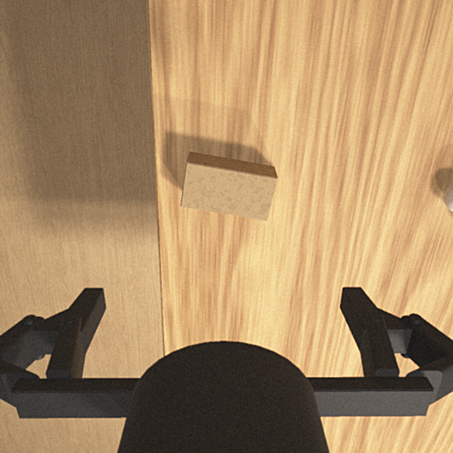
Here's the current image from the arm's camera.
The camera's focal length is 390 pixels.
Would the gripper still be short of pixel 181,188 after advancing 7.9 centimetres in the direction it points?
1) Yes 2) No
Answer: 1
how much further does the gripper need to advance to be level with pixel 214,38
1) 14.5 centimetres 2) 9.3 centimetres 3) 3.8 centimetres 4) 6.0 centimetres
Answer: 1
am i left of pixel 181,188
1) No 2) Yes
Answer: 1
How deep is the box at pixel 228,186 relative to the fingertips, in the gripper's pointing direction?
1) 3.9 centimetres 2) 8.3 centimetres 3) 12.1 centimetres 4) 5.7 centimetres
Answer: 3
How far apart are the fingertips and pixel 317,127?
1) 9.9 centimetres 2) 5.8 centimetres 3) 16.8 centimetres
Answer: 3
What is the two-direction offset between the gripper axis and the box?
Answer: 0.4 centimetres to the right and 1.1 centimetres up.
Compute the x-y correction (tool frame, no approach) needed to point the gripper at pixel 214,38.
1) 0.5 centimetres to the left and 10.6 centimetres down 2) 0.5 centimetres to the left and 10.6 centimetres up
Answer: 2
